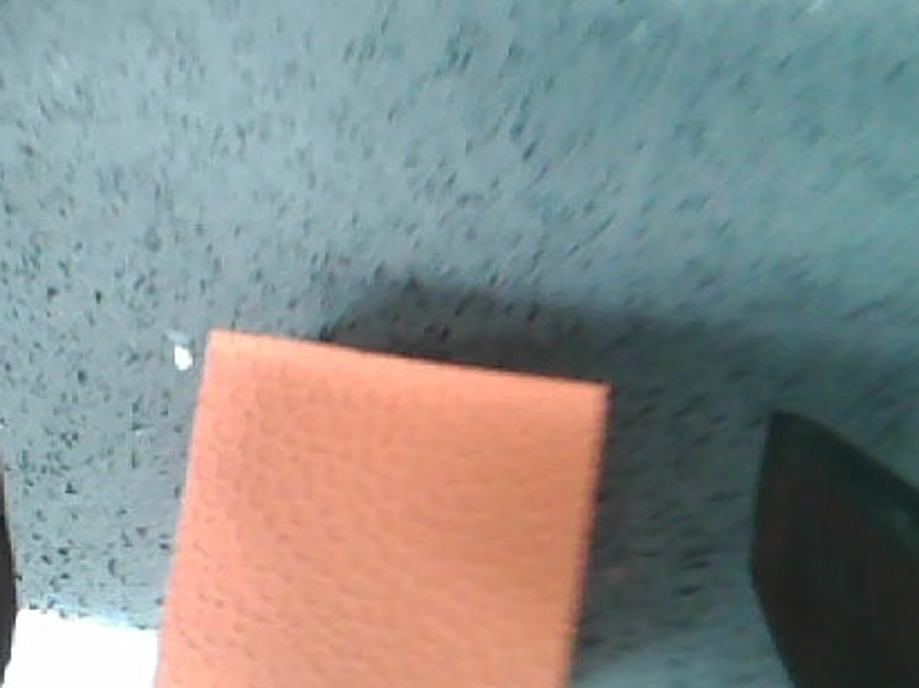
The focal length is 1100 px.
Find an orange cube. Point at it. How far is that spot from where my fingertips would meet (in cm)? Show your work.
Where the fingertips would meet: pixel (391, 512), depth ≈ 11.7 cm
Orange cube: pixel (386, 514), depth ≈ 16.5 cm
Forward = object depth − fingertip depth = 16.5 − 11.7 = 4.8 cm
Right of the fingertips ≈ 0.1 cm
Down from the fingertips ≈ 1.4 cm
Total distance = √(forward² + right² + down²) = √(4.8² + 0.1² + 1.4²) = 5.0 cm
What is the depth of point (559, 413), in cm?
16.1
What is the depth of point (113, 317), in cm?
24.0
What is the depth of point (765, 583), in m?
0.11
